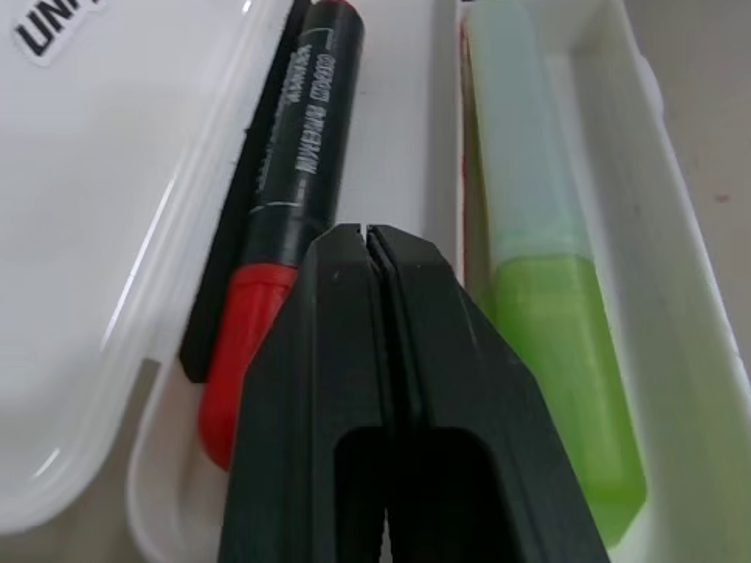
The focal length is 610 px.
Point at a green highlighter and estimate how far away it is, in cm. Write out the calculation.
Pixel: (545, 295)
Edges: (491, 283), (592, 260)
Size in the image = sqrt((592 - 491)^2 + (283 - 260)^2) = 104 px
Physical size ≈ 1.6 cm
Distance from the camera = focal length * physical size / size in the image = 610 * 1.6 / 104 = 9.4 cm
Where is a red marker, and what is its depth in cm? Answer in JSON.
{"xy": [294, 210], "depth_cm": 12.4}
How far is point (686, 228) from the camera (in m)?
0.117
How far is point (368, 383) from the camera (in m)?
0.064
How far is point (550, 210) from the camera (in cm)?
10.3
